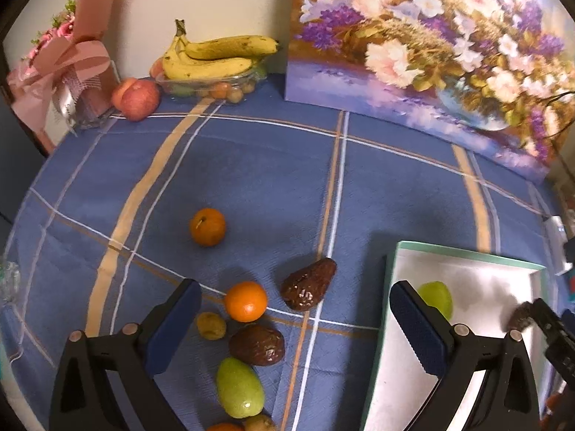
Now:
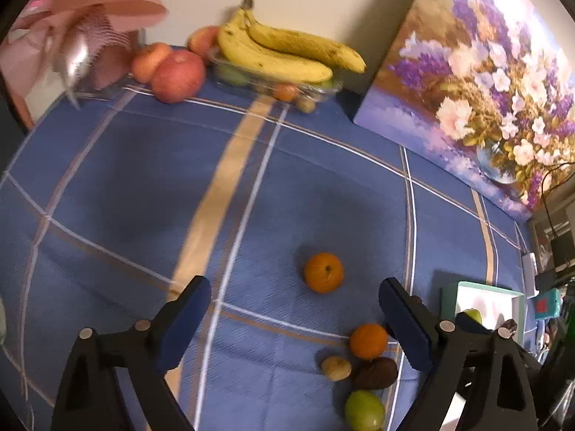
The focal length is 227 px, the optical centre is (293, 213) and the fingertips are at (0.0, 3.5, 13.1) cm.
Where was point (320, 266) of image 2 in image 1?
[197, 219]
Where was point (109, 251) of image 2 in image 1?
[82, 224]
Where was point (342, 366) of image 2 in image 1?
[216, 324]
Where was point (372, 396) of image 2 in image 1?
[247, 370]
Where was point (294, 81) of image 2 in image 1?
[219, 79]
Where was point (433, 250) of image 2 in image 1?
[371, 208]
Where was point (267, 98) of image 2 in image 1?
[207, 100]
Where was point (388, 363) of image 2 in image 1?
[272, 336]
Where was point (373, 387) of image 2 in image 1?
[249, 359]
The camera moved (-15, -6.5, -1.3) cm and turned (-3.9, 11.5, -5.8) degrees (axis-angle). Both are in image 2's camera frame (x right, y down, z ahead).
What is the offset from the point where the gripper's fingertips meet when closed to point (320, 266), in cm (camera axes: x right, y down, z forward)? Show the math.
Match in image 1: (197, 219)
Lens distortion: small
Corrected for the turn = (197, 219) rotated by (3.9, -11.5, 5.8) degrees = (138, 190)
Parallax in x = 138 - 320 = -182 px
Pixels from centre = 138 - 293 = -155 px
Depth = (focal length * move right - pixels from centre * move ahead) / parallax = (227 * (-15) - (-155) * (-1.3)) / (-182) = (-3405 - 201.5) / (-182) = -3606.5 / (-182) = 19.8 cm
Right of the camera: about 2.4 cm
Down from the camera: about 4.8 cm
Offset = (right, down, depth) - fingertips = (2.4, 4.8, 19.8) - (0.0, 3.5, 13.1) = (2.4, 1.3, 6.7) cm
Between the fingers? no
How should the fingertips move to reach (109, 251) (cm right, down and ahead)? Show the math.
Match in image 1: (82, 224)
Lens distortion: too large to triangulate
Depth by eye: about 16.1 cm
Right of the camera: about -17.5 cm
Down from the camera: about 3.6 cm
Offset = (right, down, depth) - fingertips = (-17.5, 3.6, 16.1) - (0.0, 3.5, 13.1) = (-17.5, 0.1, 3.0) cm
Between the fingers? no
